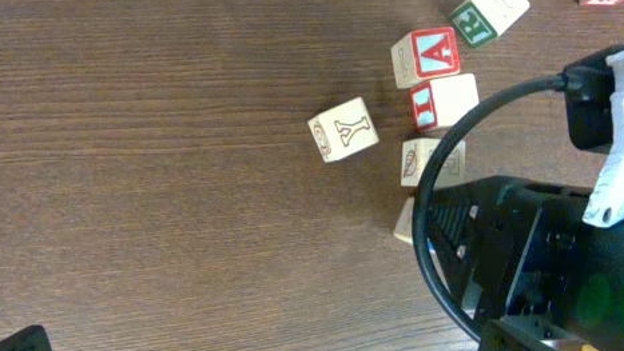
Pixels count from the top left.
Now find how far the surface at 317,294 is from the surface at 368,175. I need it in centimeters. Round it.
9 centimeters

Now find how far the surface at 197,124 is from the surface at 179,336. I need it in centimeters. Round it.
14 centimeters

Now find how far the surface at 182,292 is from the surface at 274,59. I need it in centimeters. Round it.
17 centimeters

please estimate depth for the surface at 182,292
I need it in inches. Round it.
11 inches

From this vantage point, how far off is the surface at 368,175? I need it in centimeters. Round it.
31 centimeters

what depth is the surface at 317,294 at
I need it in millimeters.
295 millimeters

